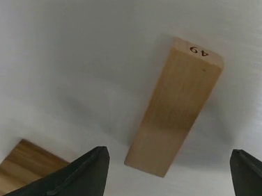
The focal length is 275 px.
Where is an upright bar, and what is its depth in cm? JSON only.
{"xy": [175, 106], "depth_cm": 13.2}
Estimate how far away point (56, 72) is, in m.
0.139
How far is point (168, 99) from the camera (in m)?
0.130
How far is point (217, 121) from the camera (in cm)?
14.7
